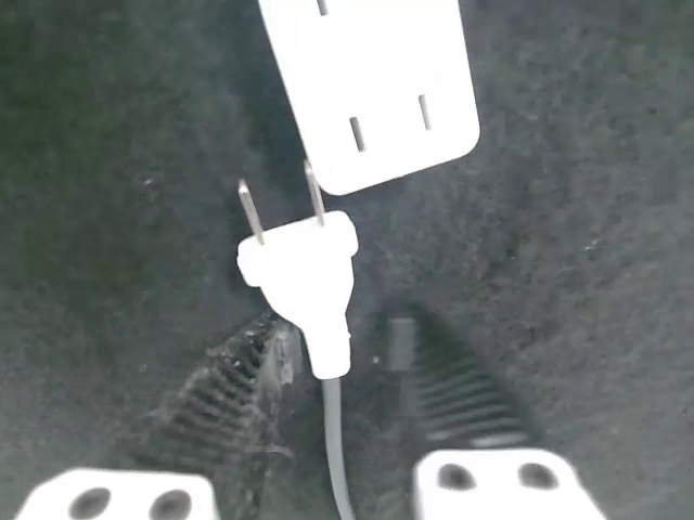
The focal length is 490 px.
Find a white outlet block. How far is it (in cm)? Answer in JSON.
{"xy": [374, 70], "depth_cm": 8.3}
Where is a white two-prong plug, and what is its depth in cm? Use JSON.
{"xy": [297, 260], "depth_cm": 10.1}
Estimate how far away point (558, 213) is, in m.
0.109
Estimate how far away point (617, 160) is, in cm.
10.5
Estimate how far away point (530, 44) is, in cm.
9.5
